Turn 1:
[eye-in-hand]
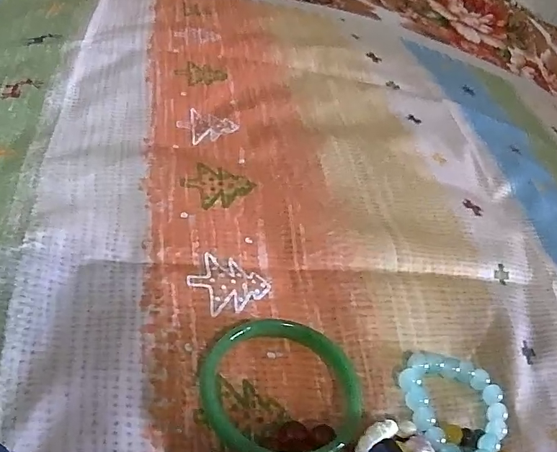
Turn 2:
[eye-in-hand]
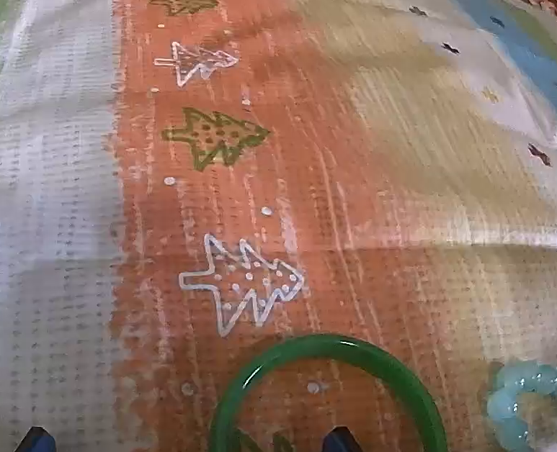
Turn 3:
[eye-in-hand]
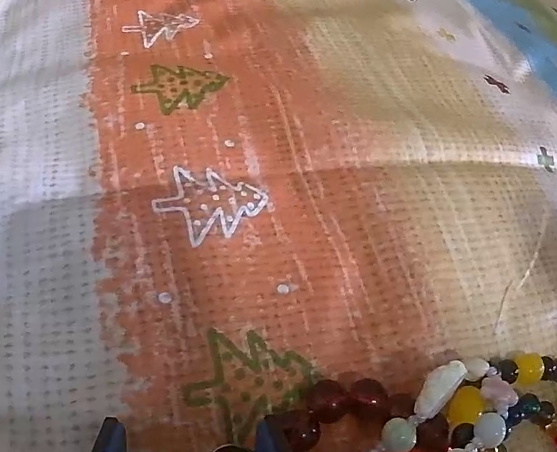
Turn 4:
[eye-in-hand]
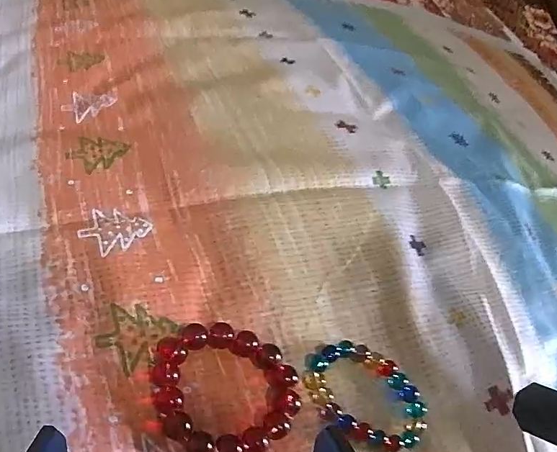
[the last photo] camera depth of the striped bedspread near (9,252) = 207 millimeters
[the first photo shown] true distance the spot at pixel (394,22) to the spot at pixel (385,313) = 523 millimeters
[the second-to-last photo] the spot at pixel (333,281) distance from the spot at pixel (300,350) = 28 millimeters
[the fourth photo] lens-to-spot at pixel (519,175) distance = 410 millimeters
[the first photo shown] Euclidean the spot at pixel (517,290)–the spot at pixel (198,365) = 223 millimeters
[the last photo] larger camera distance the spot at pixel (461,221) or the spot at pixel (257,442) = the spot at pixel (461,221)
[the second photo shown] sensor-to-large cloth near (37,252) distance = 130 millimeters
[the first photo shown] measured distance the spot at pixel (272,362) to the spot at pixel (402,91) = 329 millimeters
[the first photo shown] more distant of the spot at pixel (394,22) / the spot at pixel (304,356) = the spot at pixel (394,22)
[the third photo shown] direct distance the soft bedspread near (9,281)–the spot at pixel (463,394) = 151 millimeters
